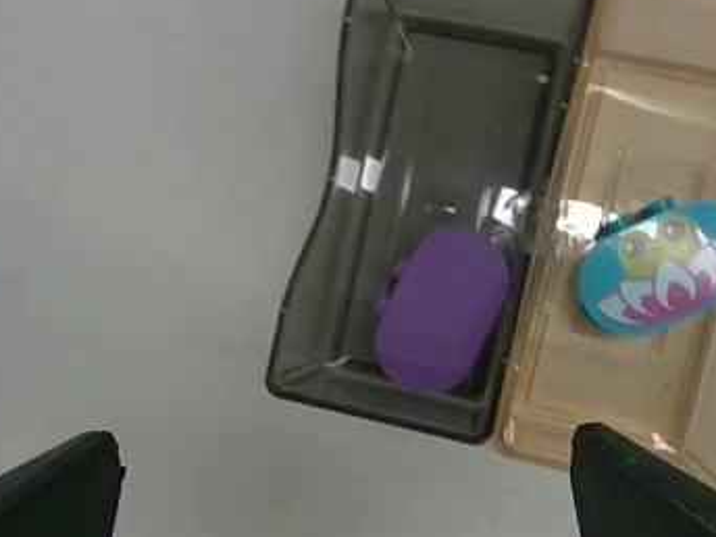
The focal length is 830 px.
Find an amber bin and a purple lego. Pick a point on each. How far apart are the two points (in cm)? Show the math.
Amber bin: pixel (702, 107), depth: about 31.5 cm
Purple lego: pixel (442, 309), depth: about 30.2 cm
Difference across the image: about 12.8 cm
Depth difference = 31.5 - 30.2 = 1.3 cm
Straight-line distance = sqrt(difference across the image^2 + depth difference^2) = sqrt(12.8^2 + 1.3^2) = 12.9 cm
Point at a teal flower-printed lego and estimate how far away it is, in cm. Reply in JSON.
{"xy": [665, 265], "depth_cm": 28.7}
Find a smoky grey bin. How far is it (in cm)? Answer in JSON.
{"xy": [431, 107], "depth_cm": 33.2}
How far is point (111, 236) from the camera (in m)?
0.36
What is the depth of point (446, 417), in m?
0.28
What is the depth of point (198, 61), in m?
0.35
